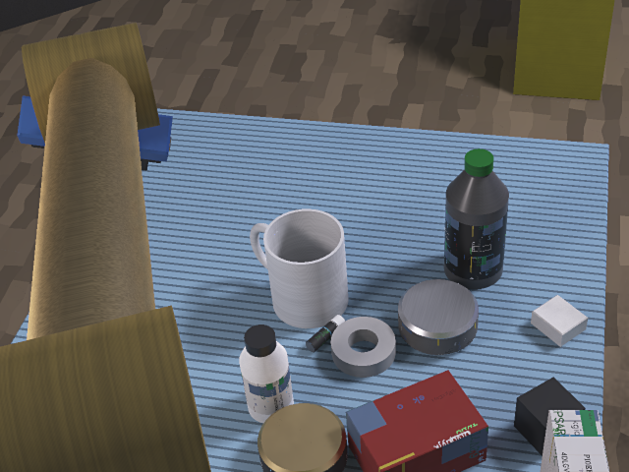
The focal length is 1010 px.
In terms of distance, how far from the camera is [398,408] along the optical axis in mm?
946

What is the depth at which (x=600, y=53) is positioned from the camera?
2809 mm

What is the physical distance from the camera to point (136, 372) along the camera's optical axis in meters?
0.364

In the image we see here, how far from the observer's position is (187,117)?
4.600 ft

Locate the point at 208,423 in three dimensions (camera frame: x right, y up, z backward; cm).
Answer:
(-10.7, -18.9, -101.9)

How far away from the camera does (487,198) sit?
1.047 metres

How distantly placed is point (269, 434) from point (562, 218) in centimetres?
46.4

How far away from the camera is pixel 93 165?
0.526m

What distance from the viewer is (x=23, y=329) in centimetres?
113.1

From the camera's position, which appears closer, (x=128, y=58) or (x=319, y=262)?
(x=128, y=58)

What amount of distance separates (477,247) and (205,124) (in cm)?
47.5

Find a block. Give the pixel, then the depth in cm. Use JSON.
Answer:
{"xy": [558, 321], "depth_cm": 105.7}

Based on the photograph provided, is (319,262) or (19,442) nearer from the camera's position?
(19,442)

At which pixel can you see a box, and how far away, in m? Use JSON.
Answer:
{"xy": [419, 430], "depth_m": 0.927}

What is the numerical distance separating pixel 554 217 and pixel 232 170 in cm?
41.3

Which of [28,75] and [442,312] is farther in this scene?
[442,312]

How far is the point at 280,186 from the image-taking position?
1.280 m

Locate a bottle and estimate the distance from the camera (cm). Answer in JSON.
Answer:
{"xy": [264, 373], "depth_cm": 96.1}

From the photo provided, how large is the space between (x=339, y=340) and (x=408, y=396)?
130mm

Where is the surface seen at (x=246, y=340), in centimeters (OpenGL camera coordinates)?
(-6.5, -9.9, -95.4)
